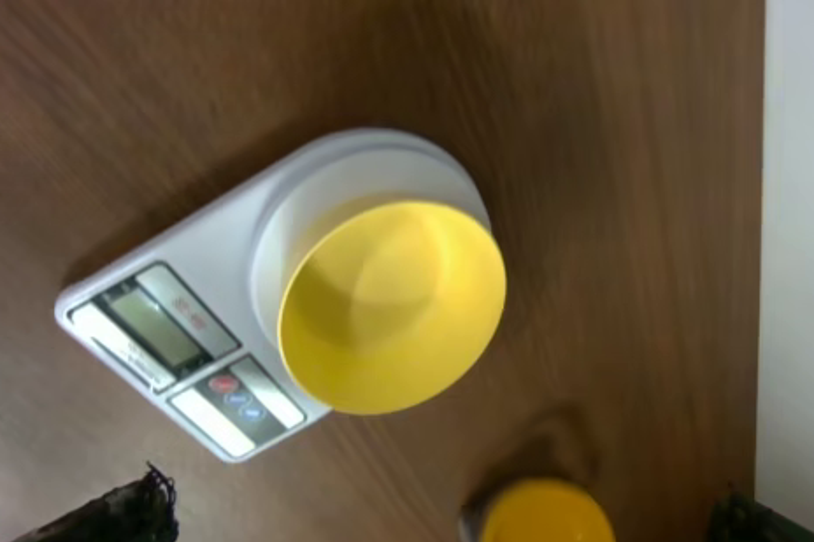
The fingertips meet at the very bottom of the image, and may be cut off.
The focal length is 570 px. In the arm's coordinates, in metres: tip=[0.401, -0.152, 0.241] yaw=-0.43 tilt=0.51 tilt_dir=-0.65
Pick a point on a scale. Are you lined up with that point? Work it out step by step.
Scale: pixel (172, 314)
Going straight down, the gripper lands at: (206, 144)
Error right in the image ≈ -0.035 m
Error up in the image ≈ -0.080 m
Image right, in the arm's axes = (cos(yaw), sin(yaw)) = (cos(-0.43), sin(-0.43)) = (0.909, -0.417)
Image up, in the arm's axes = (-sin(yaw), cos(yaw)) = (0.417, 0.909)
Move = error right * image right + error up * image up = -0.035 * (0.909, -0.417) + (-0.080) * (0.417, 0.909) = (-0.065, -0.058) m
Target = tip + move = (0.401, -0.152) + (-0.065, -0.058) = (0.336, -0.210) m
Length of the move = sqrt((-0.065)^2 + (-0.058)^2) = 0.087 m
Lined up (within 0.02 m)? 0.087 >= 0.02, so no
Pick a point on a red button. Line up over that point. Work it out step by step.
Red button: pixel (223, 385)
Going straight down, the gripper lands at: (206, 144)
Error right in the image ≈ -0.019 m (measured parallel to the ground, though from here the point appears right of the landing spot)
Error up in the image ≈ -0.133 m
Image right, in the arm's axes = (cos(yaw), sin(yaw)) = (cos(-0.43), sin(-0.43)) = (0.909, -0.417)
Image up, in the arm's axes = (-sin(yaw), cos(yaw)) = (0.417, 0.909)
Move = error right * image right + error up * image up = -0.019 * (0.909, -0.417) + (-0.133) * (0.417, 0.909) = (-0.073, -0.113) m
Target = tip + move = (0.401, -0.152) + (-0.073, -0.113) = (0.328, -0.265) m
Length of the move = sqrt((-0.073)^2 + (-0.113)^2) = 0.135 m
Lined up before the move (within 0.02 m)? 0.135 >= 0.02, so no
